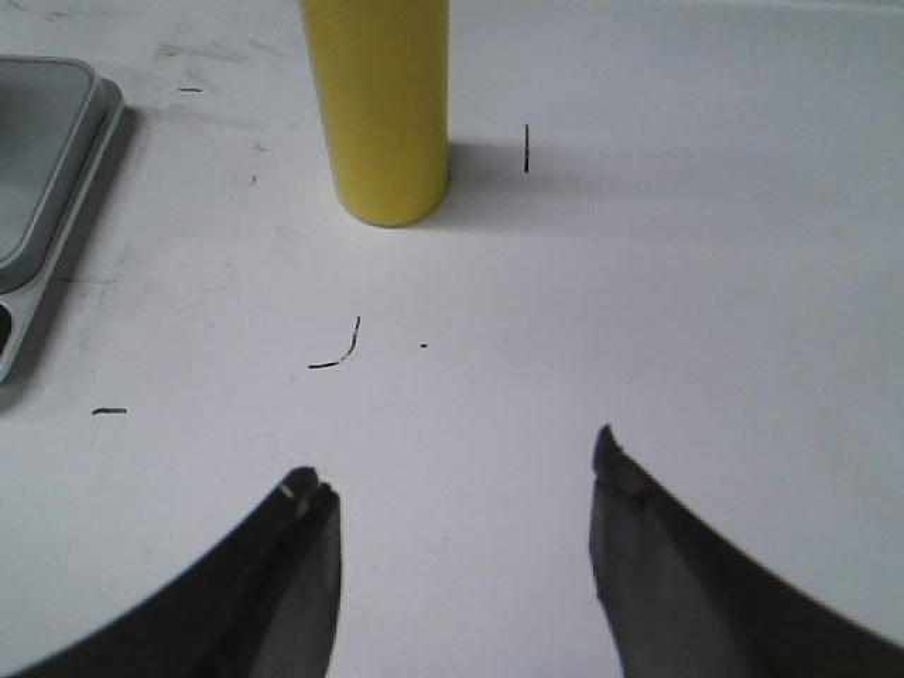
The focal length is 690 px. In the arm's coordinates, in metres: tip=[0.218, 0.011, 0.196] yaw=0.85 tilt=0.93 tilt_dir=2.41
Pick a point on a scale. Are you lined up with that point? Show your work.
Scale: pixel (61, 112)
Spot straight below the gripper: (462, 660)
Error right in the image ≈ -0.206 m
Error up in the image ≈ 0.257 m
Image right, in the arm's axes = (cos(yaw), sin(yaw)) = (cos(0.85), sin(0.85)) = (0.660, 0.751)
Image up, in the arm's axes = (-sin(yaw), cos(yaw)) = (-0.751, 0.660)
Move = error right * image right + error up * image up = -0.206 * (0.660, 0.751) + 0.257 * (-0.751, 0.660) = (-0.329, 0.015) m
New position = tip + move = (0.218, 0.011) + (-0.329, 0.015) = (-0.111, 0.026) m
Distance to move = sqrt((-0.329)^2 + 0.015^2) = 0.329 m
Lined up (within 0.02 m)? 0.329 >= 0.02, so no
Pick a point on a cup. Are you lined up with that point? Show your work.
Cup: pixel (377, 52)
Spot straight below the gripper: (462, 660)
Error right in the image ≈ -0.030 m
Error up in the image ≈ 0.205 m
Image right, in the arm's axes = (cos(yaw), sin(yaw)) = (cos(0.85), sin(0.85)) = (0.660, 0.751)
Image up, in the arm's axes = (-sin(yaw), cos(yaw)) = (-0.751, 0.660)
Move = error right * image right + error up * image up = -0.030 * (0.660, 0.751) + 0.205 * (-0.751, 0.660) = (-0.174, 0.113) m
New position = tip + move = (0.218, 0.011) + (-0.174, 0.113) = (0.044, 0.124) m
Distance to move = sqrt((-0.174)^2 + 0.113^2) = 0.207 m
Lined up (within 0.02 m)? 0.207 >= 0.02, so no
